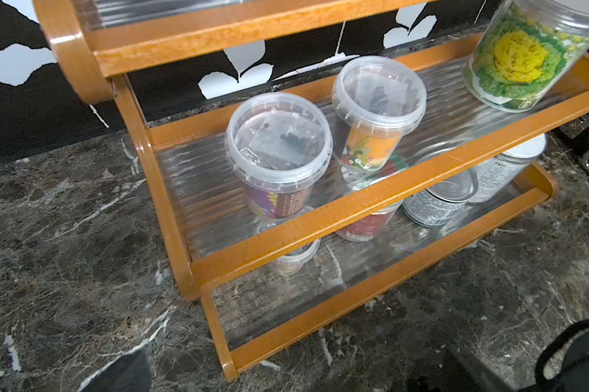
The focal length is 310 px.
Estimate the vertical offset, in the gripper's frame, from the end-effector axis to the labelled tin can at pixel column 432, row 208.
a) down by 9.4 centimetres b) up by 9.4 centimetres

a

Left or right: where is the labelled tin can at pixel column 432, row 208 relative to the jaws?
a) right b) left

a

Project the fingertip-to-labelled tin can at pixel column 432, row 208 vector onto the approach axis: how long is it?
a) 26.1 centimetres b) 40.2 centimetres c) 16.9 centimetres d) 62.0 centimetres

a

